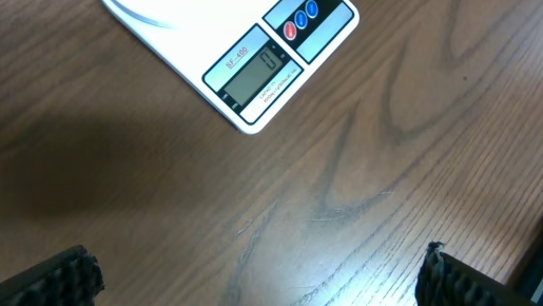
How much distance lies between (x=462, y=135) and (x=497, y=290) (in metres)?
0.275

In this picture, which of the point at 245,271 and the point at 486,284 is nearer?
the point at 486,284

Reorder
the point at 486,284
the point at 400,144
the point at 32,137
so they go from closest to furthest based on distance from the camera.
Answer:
the point at 486,284 → the point at 32,137 → the point at 400,144

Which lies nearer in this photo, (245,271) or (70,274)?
(70,274)

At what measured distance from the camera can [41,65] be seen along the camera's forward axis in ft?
0.878

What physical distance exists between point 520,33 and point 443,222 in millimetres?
209

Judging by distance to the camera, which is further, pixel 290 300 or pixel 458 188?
pixel 458 188

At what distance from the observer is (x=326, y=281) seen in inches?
10.77

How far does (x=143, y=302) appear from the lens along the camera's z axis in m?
0.250

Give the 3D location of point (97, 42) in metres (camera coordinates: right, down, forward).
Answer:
(-0.145, -0.091, 0.277)

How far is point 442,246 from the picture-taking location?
293 millimetres

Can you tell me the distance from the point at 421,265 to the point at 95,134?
285mm

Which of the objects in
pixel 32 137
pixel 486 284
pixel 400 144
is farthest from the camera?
pixel 400 144

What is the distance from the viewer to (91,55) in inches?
10.83

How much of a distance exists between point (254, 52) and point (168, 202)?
5.40 inches

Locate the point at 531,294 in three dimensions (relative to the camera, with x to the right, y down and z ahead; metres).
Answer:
(0.209, 0.114, 0.280)

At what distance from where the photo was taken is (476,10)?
340 mm

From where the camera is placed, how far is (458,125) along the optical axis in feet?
1.034

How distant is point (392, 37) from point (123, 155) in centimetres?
25.9

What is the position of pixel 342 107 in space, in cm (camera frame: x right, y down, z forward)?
(6.1, -4.0, 30.1)

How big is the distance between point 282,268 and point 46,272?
0.697 ft

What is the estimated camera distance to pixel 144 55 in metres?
0.282

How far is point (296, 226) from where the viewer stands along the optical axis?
0.910 feet
